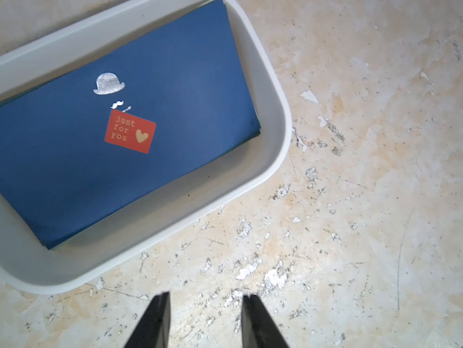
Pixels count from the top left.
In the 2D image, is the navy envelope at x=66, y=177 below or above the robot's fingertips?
The navy envelope at x=66, y=177 appears above the robot's fingertips in the 2D image.
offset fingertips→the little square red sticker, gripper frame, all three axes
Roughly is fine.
Travel 6 centimetres left, 2 centimetres up and 13 centimetres forward.
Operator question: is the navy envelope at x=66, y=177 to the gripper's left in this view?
yes
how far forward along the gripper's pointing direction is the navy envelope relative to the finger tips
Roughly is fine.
Still 11 centimetres.
